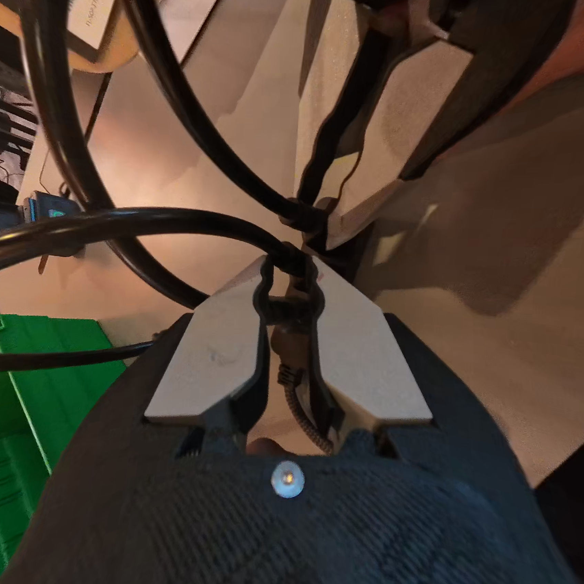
Prompt: Looking at this photo, what's the depth of the green plastic bin at column 23, row 402 (meters)? Return JSON.
Response: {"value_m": 0.226}

Prompt: what depth is the pale tabletop at column 496, row 367 at
[meters] Return JSON.
Response: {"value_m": 0.162}

Prompt: Tell me how far into the scene the spot at pixel column 23, row 306 sits, measured from the camera. [meters] Return JSON.
Response: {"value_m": 0.473}

Prompt: The spot at pixel column 233, row 38: more than 0.1m from the lens or not? Return JSON.
Response: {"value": true}

Prompt: how far away is the spot at pixel column 550, row 486 from the camera in this shot
[meters] Return JSON.
Response: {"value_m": 0.151}

Prompt: How far from the pale tabletop at column 496, row 367 is the spot at pixel column 195, row 395 (meters)? Return JSON.
Response: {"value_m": 0.171}

Prompt: So which is further, the spot at pixel column 195, row 395 or the spot at pixel column 291, row 257? Return JSON.
Response: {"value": "spot at pixel column 291, row 257"}

Prompt: Which is farther out, the spot at pixel column 513, row 210 or the spot at pixel column 210, row 74? Return JSON.
Response: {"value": "spot at pixel column 210, row 74"}

